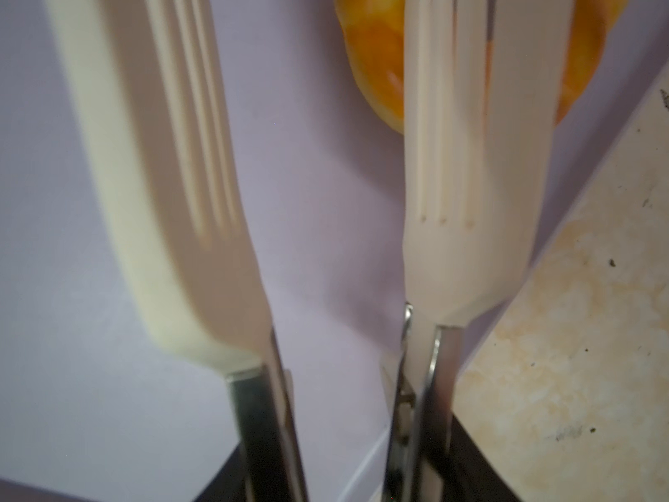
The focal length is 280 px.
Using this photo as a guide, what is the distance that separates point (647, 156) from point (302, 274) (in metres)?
0.184

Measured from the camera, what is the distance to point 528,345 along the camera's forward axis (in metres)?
0.155

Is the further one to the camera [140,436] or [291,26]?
[140,436]

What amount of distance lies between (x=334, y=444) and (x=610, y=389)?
0.182m

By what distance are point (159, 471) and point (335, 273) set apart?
12.1 cm

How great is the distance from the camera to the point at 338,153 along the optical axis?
0.111 metres

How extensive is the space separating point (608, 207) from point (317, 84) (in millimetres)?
160

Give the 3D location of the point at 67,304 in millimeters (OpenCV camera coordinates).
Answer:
(-101, 19, 114)

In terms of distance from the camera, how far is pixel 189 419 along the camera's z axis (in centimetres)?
13.4

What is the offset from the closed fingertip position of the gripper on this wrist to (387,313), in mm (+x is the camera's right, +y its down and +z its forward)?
(21, -21, 38)

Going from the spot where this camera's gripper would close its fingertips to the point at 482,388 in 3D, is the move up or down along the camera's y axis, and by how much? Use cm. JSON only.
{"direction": "down", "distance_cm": 2.5}

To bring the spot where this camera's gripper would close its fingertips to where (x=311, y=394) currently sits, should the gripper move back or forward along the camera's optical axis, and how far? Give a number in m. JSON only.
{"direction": "forward", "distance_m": 0.044}

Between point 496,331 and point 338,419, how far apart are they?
95 mm

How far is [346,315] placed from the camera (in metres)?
0.130

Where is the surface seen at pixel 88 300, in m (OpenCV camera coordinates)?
(-0.094, 0.018, 0.114)

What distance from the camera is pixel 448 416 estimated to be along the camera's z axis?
0.064 m

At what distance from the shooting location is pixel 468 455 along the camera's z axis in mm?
61

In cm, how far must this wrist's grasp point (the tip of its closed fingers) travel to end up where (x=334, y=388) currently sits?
4.7

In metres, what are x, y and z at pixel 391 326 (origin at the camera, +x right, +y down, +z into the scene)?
(0.028, 0.034, 0.135)

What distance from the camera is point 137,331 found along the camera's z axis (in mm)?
120

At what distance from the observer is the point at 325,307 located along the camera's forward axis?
0.128 m

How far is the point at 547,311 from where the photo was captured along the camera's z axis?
151 millimetres

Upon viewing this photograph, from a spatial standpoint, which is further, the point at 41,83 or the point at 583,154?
the point at 583,154
